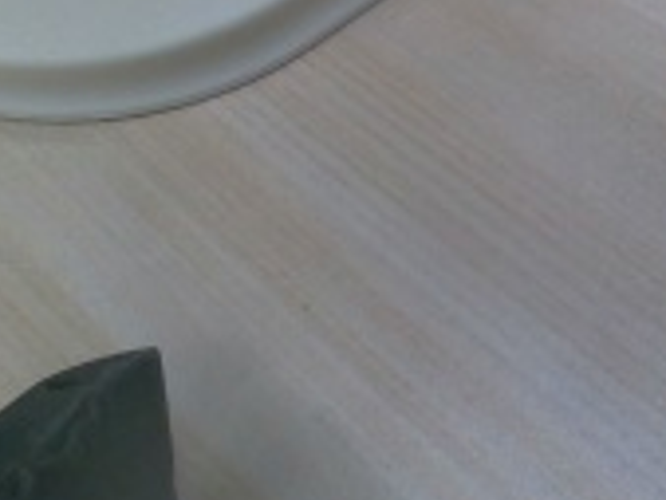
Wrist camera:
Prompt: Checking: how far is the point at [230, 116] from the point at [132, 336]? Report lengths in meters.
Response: 0.039 m

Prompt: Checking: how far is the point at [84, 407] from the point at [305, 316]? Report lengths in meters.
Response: 0.043 m

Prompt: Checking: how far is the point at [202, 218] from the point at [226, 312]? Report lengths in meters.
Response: 0.016 m

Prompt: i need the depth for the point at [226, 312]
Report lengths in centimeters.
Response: 11.8 cm

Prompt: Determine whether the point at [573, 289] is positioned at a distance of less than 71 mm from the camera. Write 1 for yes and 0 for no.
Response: 0

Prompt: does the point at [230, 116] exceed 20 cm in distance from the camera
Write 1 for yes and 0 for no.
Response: 0

